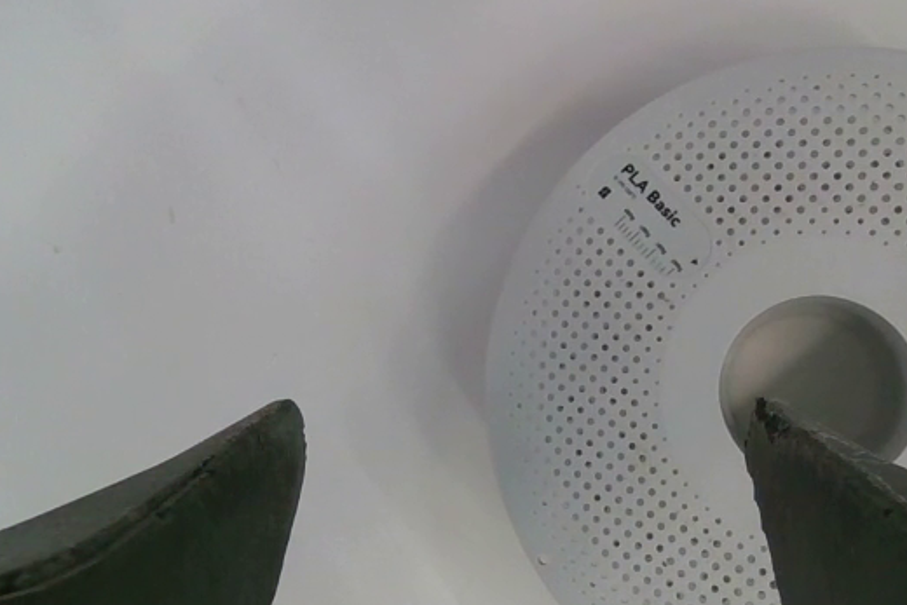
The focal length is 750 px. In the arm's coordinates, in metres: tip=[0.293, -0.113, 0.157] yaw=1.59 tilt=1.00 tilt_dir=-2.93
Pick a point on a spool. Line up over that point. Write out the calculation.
Spool: at (853, 237)
Where the gripper would land: (605, 409)
Error right in the image: about 0.072 m
Error up in the image: about 0.048 m
Image right, in the arm's axes = (cos(yaw), sin(yaw)) = (cos(1.59), sin(1.59)) = (-0.019, 1.000)
Image up, in the arm's axes = (-sin(yaw), cos(yaw)) = (-1.000, -0.019)
Move = error right * image right + error up * image up = 0.072 * (-0.019, 1.000) + 0.048 * (-1.000, -0.019) = (-0.049, 0.071) m
Goal = tip + move = (0.293, -0.113) + (-0.049, 0.071) = (0.244, -0.042) m
Length of the move = sqrt((-0.049)^2 + 0.071^2) = 0.086 m
Lined up to begin with (within 0.02 m)? 0.086 >= 0.02, so no
